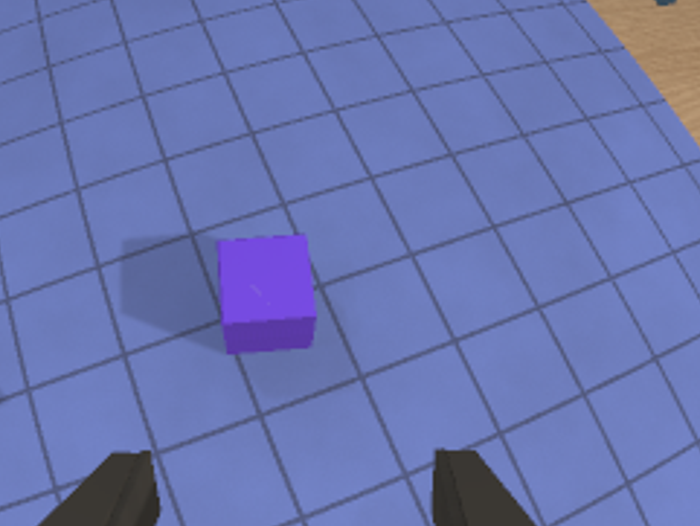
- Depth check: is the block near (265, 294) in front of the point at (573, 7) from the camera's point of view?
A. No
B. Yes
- B.
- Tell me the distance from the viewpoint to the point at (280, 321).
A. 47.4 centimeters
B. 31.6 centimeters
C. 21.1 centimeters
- C.
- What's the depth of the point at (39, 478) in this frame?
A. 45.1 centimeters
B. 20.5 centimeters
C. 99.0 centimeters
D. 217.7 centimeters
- B.
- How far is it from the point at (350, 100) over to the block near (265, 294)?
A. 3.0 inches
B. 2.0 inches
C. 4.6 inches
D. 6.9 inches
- C.
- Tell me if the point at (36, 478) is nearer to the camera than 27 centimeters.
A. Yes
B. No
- A.
